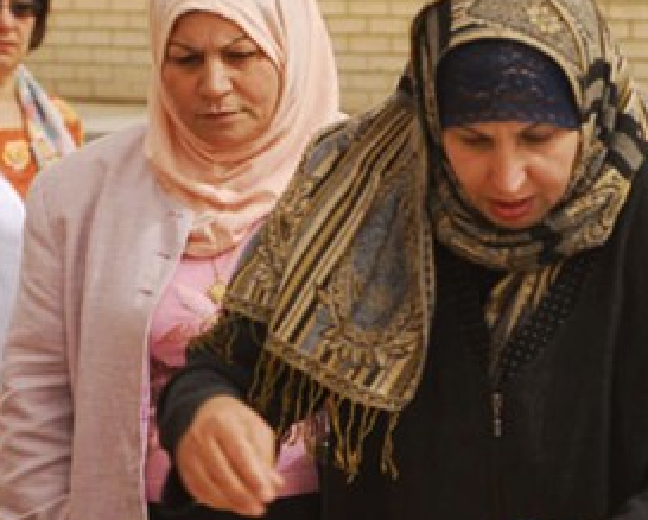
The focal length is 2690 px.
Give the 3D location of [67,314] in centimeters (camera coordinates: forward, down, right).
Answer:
(404, 8, -38)

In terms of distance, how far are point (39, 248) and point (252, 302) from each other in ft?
2.81

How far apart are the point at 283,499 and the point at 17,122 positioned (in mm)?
2606

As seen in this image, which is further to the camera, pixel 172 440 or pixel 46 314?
pixel 46 314

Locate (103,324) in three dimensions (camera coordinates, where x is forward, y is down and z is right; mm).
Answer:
(3950, 94, -324)

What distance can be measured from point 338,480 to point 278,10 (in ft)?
3.13

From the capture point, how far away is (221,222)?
4.03 meters

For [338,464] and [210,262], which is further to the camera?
[210,262]

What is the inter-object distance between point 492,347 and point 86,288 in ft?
3.25

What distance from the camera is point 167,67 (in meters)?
4.06

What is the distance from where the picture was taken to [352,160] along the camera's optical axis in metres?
3.27

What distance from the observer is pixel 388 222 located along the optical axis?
10.5ft

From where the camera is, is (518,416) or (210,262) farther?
(210,262)

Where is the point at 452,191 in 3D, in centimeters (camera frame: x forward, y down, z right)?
(312, -8, 15)

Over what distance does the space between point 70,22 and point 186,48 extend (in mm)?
10815

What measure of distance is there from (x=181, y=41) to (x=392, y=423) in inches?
39.6

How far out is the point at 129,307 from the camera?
394 centimetres

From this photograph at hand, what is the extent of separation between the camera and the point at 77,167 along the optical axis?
4158 millimetres

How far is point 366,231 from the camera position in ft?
10.6

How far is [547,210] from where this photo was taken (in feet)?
10.0

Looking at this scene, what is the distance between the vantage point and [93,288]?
156 inches
